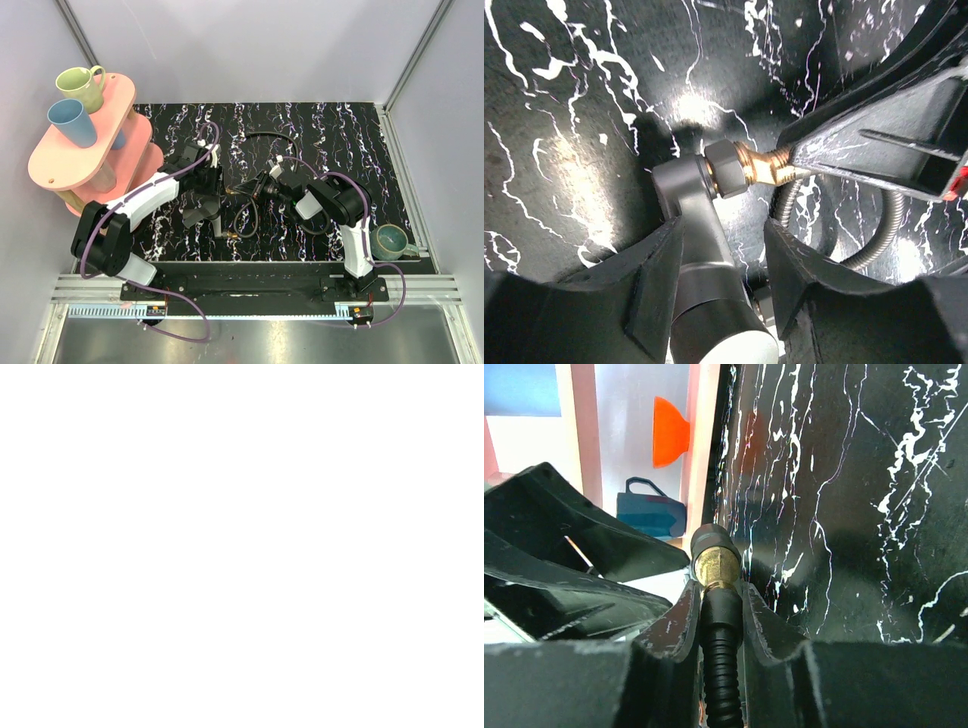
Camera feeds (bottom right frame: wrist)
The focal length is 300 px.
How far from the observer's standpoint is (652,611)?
0.173 metres

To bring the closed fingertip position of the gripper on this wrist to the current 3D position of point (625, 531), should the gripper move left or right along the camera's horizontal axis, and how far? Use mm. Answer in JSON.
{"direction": "left", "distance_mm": 70}

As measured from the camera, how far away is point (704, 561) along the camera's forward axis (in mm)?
155

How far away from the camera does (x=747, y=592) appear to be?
126mm

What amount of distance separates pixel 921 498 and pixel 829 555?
61 millimetres

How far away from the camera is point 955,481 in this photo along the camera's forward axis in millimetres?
97

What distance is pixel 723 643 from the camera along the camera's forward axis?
0.356 ft

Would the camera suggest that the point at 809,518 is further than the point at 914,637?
Yes

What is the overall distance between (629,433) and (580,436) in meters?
0.240

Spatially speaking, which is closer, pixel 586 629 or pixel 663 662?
pixel 663 662

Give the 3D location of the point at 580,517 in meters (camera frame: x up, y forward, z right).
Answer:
(0.022, 0.200, -0.101)

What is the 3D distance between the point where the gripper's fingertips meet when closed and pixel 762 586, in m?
0.115

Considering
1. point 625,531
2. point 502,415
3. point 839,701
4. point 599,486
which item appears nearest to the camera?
point 839,701

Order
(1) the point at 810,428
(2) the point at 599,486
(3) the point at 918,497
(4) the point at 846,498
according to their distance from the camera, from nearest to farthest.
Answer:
(3) the point at 918,497, (4) the point at 846,498, (1) the point at 810,428, (2) the point at 599,486

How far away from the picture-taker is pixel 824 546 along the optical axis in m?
0.169

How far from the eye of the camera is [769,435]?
247 mm

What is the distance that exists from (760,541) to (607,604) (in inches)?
5.53

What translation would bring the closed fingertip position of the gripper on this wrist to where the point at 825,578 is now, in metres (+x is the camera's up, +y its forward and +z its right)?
(0.003, 0.019, 0.056)

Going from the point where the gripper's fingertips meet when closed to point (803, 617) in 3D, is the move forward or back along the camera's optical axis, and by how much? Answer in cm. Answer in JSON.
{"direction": "forward", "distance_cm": 4.1}

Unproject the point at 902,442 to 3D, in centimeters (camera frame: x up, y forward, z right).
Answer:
(4.3, 11.8, 7.0)

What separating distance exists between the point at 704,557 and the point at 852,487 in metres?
0.083

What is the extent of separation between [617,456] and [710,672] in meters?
0.603

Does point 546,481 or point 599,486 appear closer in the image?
point 546,481

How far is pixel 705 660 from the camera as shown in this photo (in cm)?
10.7

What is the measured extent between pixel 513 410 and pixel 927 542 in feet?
1.600

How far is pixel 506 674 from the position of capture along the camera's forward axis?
3.3 cm

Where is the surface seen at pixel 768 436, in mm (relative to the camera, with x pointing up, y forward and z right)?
(94, 247, 33)
